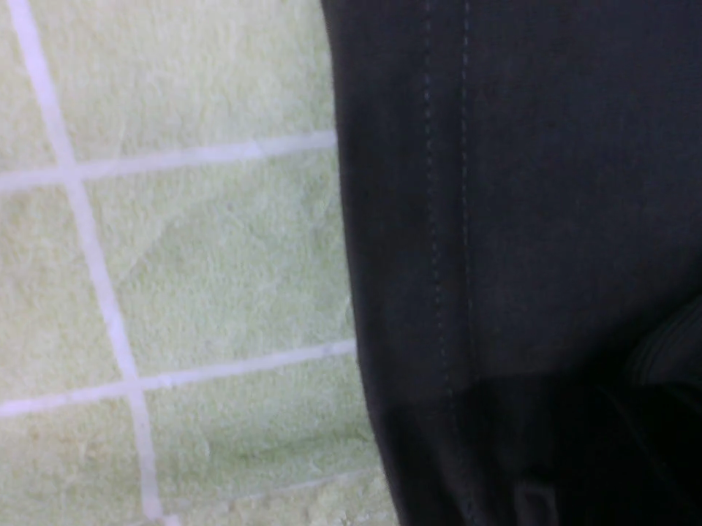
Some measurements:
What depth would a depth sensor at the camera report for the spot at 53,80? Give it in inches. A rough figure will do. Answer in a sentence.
Its depth is about 4 inches.

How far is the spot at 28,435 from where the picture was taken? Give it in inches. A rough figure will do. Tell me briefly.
Estimated at 5 inches.

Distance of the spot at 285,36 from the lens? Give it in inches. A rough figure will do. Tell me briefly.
Approximately 4 inches.

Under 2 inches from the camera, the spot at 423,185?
No.

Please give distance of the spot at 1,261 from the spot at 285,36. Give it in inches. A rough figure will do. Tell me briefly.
Roughly 2 inches.

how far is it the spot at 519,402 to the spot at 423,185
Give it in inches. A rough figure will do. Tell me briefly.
roughly 2 inches

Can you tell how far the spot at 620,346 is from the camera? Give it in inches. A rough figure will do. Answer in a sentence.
I'd say 5 inches.

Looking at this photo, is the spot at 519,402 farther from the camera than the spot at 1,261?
Yes.

